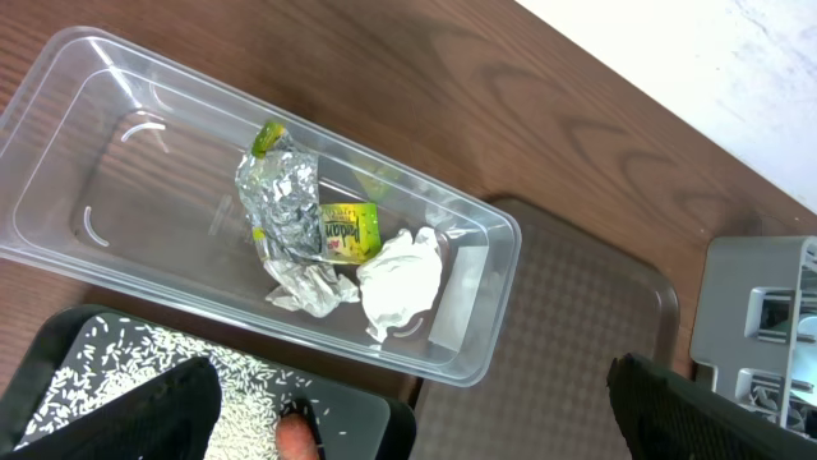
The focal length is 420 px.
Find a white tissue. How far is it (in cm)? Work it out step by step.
Pixel: (398, 276)
Opposite edges: (366, 313), (437, 249)
Size in pixels = √((437 - 366)² + (313 - 249)²) = 96 px
Real size ≈ 8.7 cm
Distance = focal length × real size / size in pixels = 420 × 8.7 / 96 = 38.1 cm
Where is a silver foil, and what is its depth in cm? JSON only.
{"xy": [276, 178], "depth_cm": 27.4}
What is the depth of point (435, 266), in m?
0.375
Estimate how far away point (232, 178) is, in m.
0.340
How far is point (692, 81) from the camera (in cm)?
48.8
